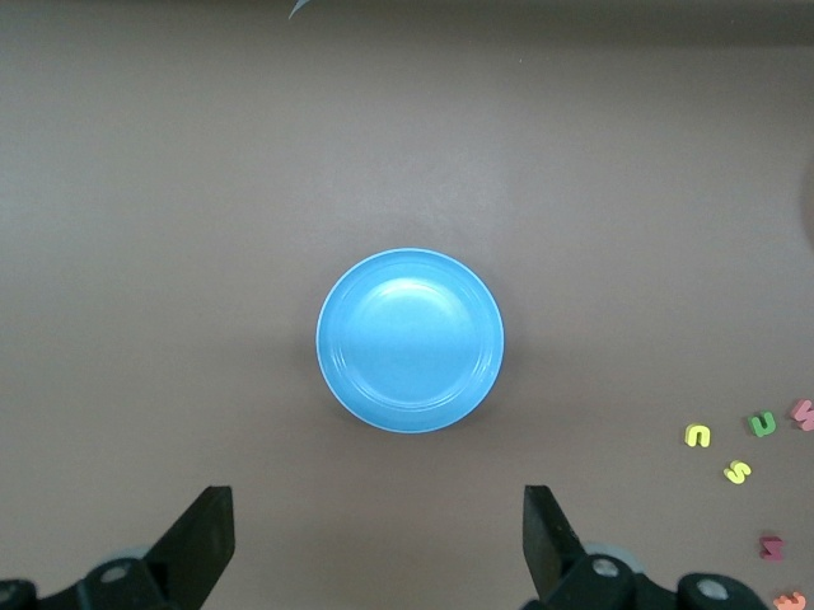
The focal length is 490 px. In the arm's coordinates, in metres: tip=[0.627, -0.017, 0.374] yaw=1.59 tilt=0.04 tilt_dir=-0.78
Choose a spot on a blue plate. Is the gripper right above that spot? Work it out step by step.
Blue plate: at (411, 327)
Spot straight below the gripper: (412, 326)
Error right in the picture: about -0.001 m
Error up in the picture: about 0.000 m
Picture right, in the arm's axes = (cos(yaw), sin(yaw)) = (cos(1.59), sin(1.59)) = (-0.019, 1.000)
Picture up, in the arm's axes = (-sin(yaw), cos(yaw)) = (-1.000, -0.019)
Move = error right * picture right + error up * picture up = -0.001 * (-0.019, 1.000) + 0.000 * (-1.000, -0.019) = (0.000, -0.001) m
New position = tip + move = (0.627, -0.017) + (0.000, -0.001) = (0.627, -0.018) m
Distance to move = sqrt(0.000^2 + (-0.001)^2) = 0.001 m
Lined up (within 0.02 m)? 0.001 < 0.02, so yes
